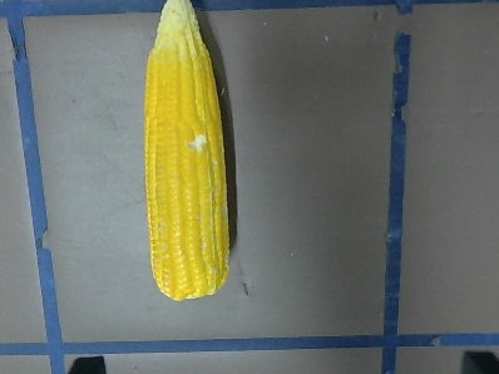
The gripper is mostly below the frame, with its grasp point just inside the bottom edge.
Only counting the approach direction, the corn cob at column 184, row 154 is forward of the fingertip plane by 0.183 metres.
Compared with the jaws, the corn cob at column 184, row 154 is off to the left.
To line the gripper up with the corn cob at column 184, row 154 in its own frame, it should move 0.041 metres left and 0.041 metres up.
